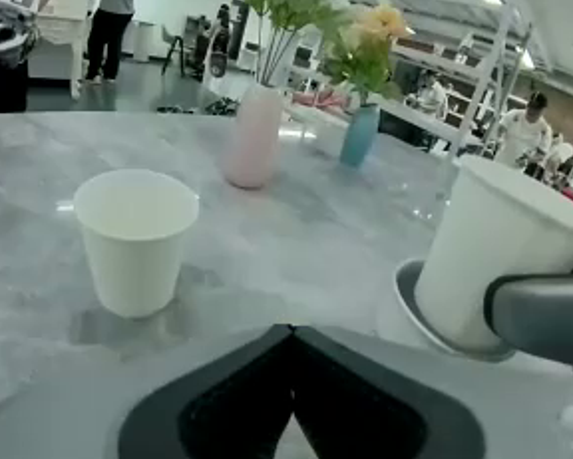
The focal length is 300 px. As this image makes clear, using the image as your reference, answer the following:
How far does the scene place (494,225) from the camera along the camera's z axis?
0.099 metres

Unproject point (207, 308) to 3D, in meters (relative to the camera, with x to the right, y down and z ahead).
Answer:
(-0.055, 0.057, 0.209)

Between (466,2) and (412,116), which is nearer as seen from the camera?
(466,2)

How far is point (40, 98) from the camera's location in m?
2.080

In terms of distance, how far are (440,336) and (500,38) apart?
1952 millimetres

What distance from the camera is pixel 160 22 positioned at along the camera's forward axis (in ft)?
12.542

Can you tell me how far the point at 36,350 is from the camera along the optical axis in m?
0.141

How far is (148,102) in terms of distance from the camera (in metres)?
2.760

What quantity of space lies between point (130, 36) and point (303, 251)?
5.127 metres

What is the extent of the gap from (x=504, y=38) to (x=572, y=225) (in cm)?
194.3

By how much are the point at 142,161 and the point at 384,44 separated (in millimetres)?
411

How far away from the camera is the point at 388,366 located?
0.075m

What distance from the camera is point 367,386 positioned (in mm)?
68

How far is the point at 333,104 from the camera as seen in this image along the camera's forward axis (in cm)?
345.2

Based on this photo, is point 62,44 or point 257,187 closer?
point 257,187

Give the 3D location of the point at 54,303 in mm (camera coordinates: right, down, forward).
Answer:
(-148, 52, 168)

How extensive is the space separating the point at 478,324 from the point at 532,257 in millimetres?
36

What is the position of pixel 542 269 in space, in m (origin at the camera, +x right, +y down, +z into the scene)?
(0.094, 0.018, 0.092)

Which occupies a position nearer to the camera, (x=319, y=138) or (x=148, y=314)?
(x=148, y=314)

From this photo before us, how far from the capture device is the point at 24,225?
0.205m

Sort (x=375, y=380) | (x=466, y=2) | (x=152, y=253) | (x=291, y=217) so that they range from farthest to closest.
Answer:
(x=466, y=2), (x=291, y=217), (x=152, y=253), (x=375, y=380)

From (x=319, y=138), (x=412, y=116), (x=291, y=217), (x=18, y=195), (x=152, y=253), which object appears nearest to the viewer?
(x=152, y=253)

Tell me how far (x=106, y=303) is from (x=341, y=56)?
0.472 m
